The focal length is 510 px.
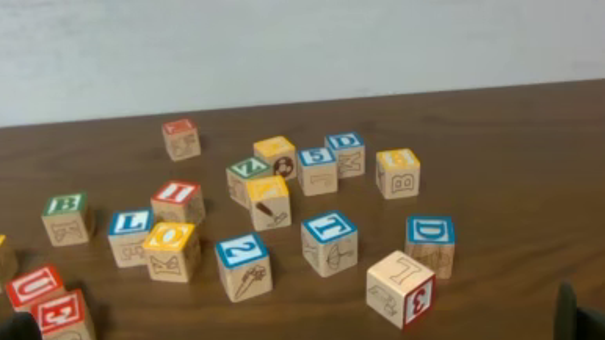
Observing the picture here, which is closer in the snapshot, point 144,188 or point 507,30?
point 144,188

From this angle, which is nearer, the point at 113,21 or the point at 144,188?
the point at 144,188

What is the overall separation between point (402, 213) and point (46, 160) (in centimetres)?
37.0

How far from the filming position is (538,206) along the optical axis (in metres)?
0.410

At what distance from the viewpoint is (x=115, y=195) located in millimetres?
461

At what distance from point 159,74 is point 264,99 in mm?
127

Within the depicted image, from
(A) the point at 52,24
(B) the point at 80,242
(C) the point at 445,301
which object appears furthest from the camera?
(A) the point at 52,24

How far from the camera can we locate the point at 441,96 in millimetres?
615

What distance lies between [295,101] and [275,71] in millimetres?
45

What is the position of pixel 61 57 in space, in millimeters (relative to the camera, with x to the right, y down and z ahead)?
(-275, -129, 577)

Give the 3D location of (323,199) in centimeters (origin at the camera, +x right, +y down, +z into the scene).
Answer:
(1.8, 2.6, 43.7)

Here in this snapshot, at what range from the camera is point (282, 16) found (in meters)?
0.572

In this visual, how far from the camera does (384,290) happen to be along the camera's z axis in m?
0.305

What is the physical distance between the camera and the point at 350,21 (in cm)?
58.0

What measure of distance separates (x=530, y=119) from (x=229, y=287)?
1.267 feet

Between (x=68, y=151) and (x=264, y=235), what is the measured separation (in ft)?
0.902

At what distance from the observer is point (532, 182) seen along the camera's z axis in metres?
0.440

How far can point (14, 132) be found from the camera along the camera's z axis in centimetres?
59.7

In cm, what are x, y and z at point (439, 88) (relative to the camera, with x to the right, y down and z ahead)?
(16.9, -10.0, 62.9)

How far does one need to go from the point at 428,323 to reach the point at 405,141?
0.800ft

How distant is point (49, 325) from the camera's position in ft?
0.939

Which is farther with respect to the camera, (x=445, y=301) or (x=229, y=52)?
(x=229, y=52)

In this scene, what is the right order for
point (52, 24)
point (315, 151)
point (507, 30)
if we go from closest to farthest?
point (315, 151) → point (52, 24) → point (507, 30)
